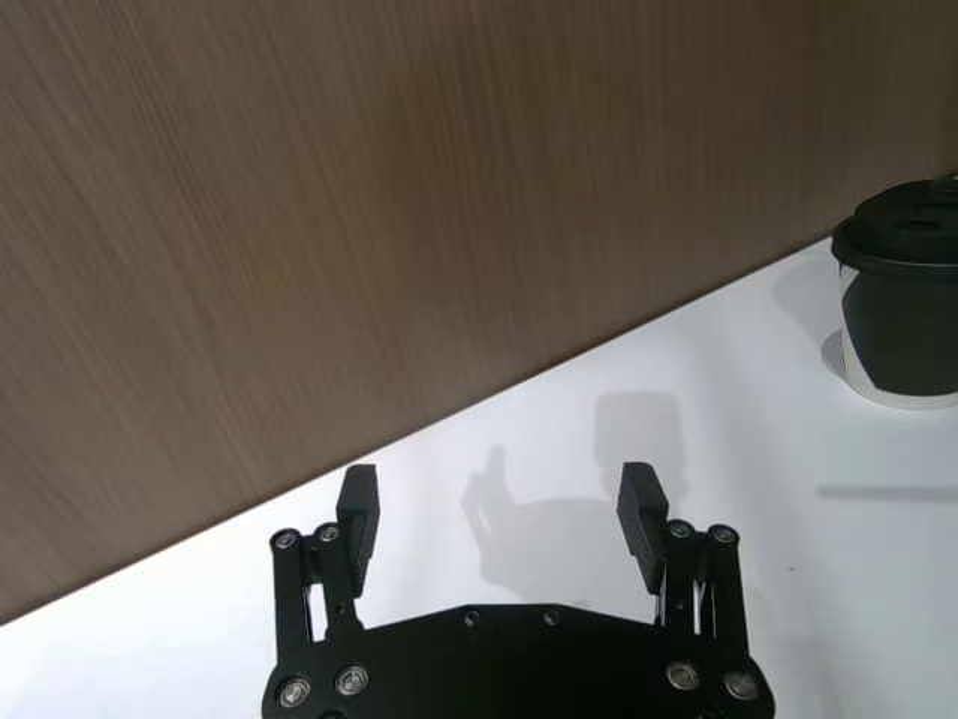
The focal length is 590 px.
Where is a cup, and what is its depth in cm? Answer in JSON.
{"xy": [906, 292], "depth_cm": 29.2}
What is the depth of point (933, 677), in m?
0.209
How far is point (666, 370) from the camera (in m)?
0.407
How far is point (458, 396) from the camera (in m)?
0.415
